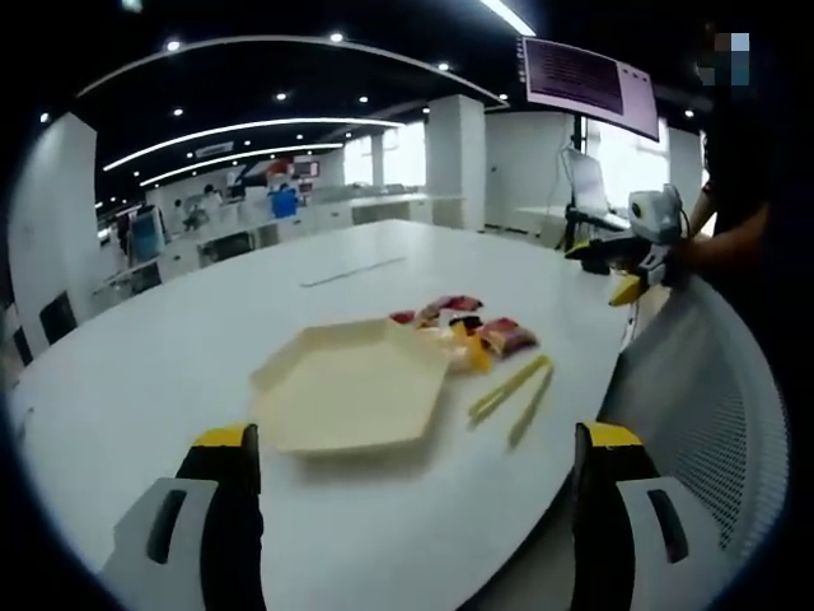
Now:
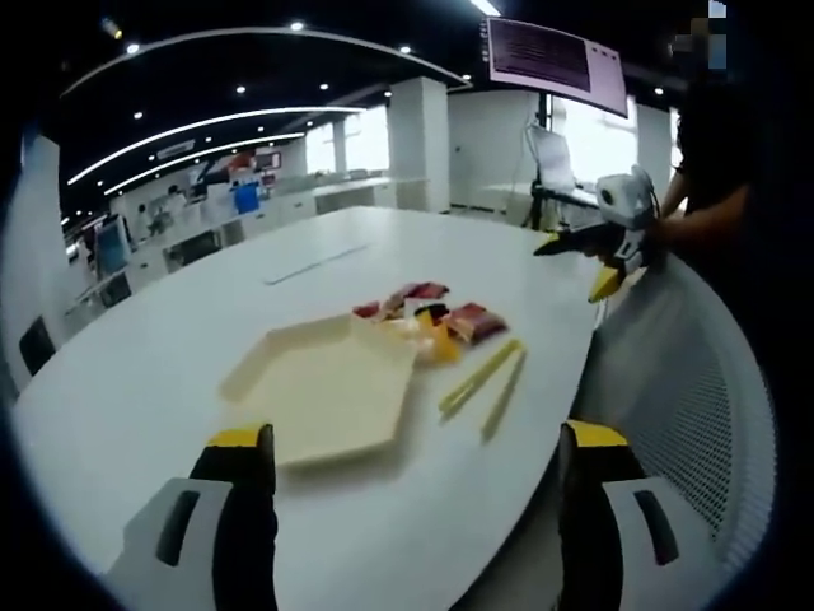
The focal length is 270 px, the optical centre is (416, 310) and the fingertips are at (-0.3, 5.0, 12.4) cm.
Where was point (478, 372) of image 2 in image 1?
[507, 383]
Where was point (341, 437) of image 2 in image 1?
[370, 432]
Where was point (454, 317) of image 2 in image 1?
[488, 330]
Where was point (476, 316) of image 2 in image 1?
[508, 330]
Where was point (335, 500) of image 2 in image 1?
[358, 493]
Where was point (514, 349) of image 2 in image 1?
[542, 364]
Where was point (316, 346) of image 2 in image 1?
[350, 347]
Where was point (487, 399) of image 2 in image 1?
[514, 409]
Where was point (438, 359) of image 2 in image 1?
[469, 368]
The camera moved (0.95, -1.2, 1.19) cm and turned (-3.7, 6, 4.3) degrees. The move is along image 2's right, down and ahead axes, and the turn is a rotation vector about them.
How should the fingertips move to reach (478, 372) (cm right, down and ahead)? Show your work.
Same point in image 1: (507, 383)
Lens distortion: too large to triangulate
Estimated depth ~ 27.9 cm
Right of the camera ~ 6.7 cm
Down from the camera ~ 6.6 cm
Offset = (right, down, depth) - fingertips = (6.7, 6.6, 27.9) - (-0.3, 5.0, 12.4) = (7.0, 1.6, 15.5) cm
Between the fingers? no
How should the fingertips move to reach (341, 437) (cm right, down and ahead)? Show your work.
Same point in image 1: (370, 432)
Lens distortion: too large to triangulate
Estimated depth ~ 21.6 cm
Right of the camera ~ -6.7 cm
Down from the camera ~ 11.3 cm
Offset = (right, down, depth) - fingertips = (-6.7, 11.3, 21.6) - (-0.3, 5.0, 12.4) = (-6.4, 6.3, 9.2) cm
Between the fingers? no
